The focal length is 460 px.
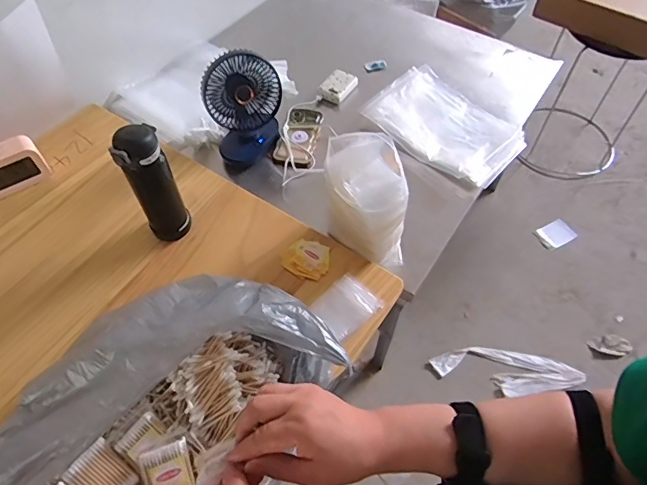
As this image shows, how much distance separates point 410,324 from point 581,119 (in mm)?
1204

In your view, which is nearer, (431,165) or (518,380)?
(431,165)

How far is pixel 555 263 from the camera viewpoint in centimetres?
142.0

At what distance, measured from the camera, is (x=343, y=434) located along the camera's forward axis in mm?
388

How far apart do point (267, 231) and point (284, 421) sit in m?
0.445

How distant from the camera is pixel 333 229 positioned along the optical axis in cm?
80.8

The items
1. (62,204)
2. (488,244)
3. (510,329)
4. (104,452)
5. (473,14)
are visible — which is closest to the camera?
(104,452)

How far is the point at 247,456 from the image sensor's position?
398 millimetres

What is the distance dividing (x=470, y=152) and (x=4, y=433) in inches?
35.98

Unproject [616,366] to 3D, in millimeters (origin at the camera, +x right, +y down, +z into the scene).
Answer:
(765, 323, 1191)

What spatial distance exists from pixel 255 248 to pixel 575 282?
3.517 feet

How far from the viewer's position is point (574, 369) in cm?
121.0

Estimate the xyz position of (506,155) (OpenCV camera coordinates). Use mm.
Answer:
(388, -184, 967)

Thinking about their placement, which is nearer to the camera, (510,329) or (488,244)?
(510,329)

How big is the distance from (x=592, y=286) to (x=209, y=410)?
1255 mm

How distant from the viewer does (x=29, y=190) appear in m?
0.829

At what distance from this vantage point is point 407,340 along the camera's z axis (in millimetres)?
1230

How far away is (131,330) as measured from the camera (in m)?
0.567

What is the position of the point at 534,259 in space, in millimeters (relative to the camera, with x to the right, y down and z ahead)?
(649, 52, 1405)

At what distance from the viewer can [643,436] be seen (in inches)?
12.89

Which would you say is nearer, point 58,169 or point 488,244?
point 58,169

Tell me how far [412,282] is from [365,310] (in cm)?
13.8

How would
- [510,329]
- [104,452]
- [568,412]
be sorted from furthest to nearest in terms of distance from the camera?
[510,329]
[104,452]
[568,412]
